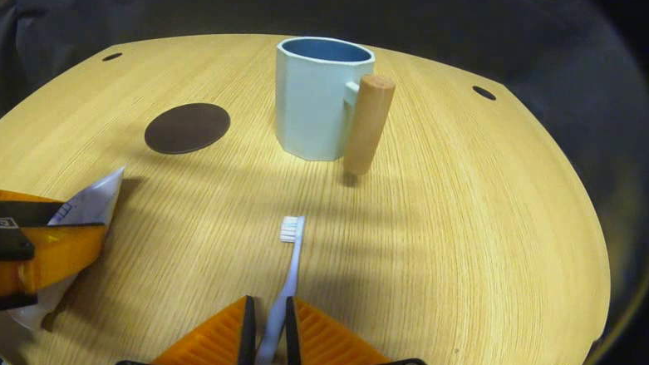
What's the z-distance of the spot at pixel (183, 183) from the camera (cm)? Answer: 20.9 cm.
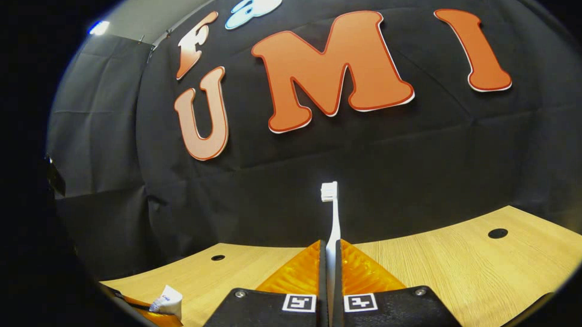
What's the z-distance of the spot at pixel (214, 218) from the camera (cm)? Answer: 74.2 cm.
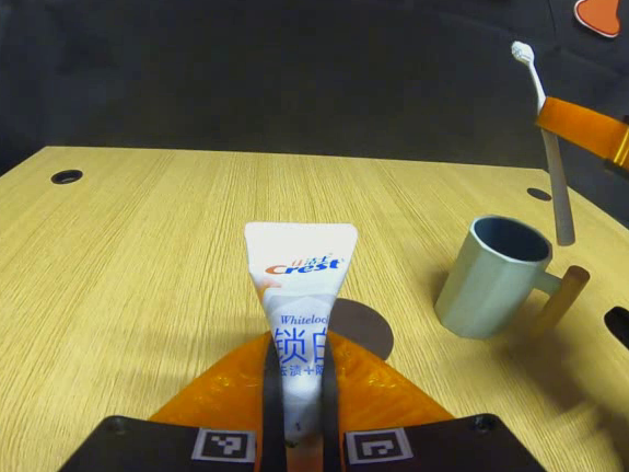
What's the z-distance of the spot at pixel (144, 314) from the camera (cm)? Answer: 24.6 cm.
